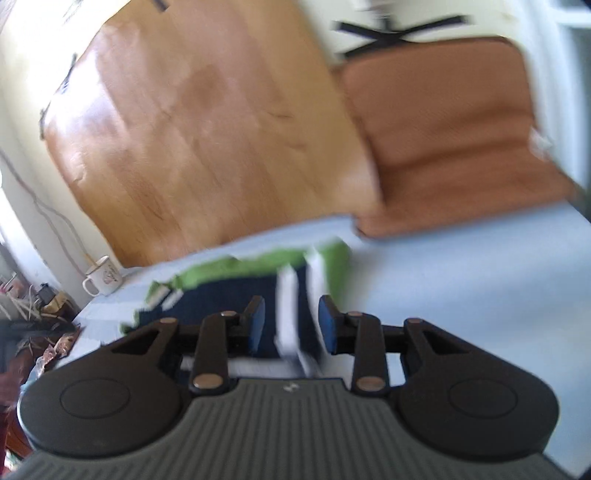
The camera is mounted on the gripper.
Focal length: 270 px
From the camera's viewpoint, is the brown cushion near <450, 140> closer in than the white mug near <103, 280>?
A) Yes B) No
A
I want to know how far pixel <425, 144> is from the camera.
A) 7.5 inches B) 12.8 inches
B
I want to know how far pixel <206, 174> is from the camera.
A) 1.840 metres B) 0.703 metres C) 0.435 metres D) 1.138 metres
C
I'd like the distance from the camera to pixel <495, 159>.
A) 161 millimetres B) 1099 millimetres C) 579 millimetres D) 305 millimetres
D
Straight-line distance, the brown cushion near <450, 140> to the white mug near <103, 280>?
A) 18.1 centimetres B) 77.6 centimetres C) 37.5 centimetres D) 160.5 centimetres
B
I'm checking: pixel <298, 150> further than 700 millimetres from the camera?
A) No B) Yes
A
